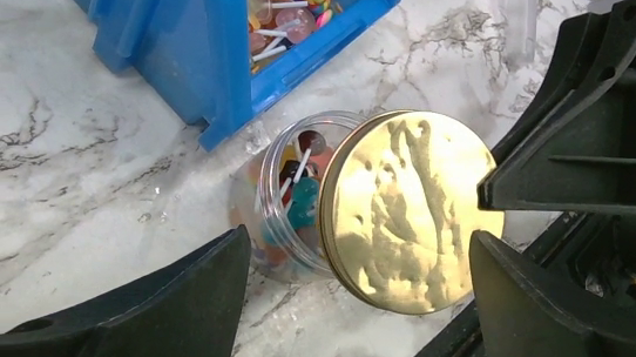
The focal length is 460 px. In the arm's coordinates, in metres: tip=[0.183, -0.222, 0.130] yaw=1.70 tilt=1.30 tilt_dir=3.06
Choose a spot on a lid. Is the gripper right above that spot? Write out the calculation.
Lid: pixel (405, 210)
Going straight down, the gripper lands at: (321, 253)
Error right in the picture ≈ 0.030 m
Error up in the picture ≈ 0.018 m
Picture right, in the arm's axes = (cos(yaw), sin(yaw)) = (cos(1.70), sin(1.70)) = (-0.129, 0.992)
Picture up, in the arm's axes = (-sin(yaw), cos(yaw)) = (-0.992, -0.129)
Move = error right × picture right + error up × picture up = 0.030 × (-0.129, 0.992) + 0.018 × (-0.992, -0.129) = (-0.022, 0.027) m
Goal = tip + move = (0.183, -0.222) + (-0.022, 0.027) = (0.161, -0.195) m
Distance to move = √((-0.022)² + 0.027²) = 0.035 m
Lined up (within 0.02 m)? 0.035 ≥ 0.02, so no
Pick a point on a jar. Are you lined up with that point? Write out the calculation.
Jar: pixel (276, 203)
Going straight down, the gripper lands at: (321, 253)
Error right in the picture ≈ -0.001 m
Error up in the picture ≈ 0.029 m
Picture right, in the arm's axes = (cos(yaw), sin(yaw)) = (cos(1.70), sin(1.70)) = (-0.129, 0.992)
Picture up, in the arm's axes = (-sin(yaw), cos(yaw)) = (-0.992, -0.129)
Move = error right × picture right + error up × picture up = -0.001 × (-0.129, 0.992) + 0.029 × (-0.992, -0.129) = (-0.029, -0.005) m
Goal = tip + move = (0.183, -0.222) + (-0.029, -0.005) = (0.154, -0.227) m
Distance to move = √((-0.029)² + (-0.005)²) = 0.029 m
Lined up (within 0.02 m)? 0.029 ≥ 0.02, so no
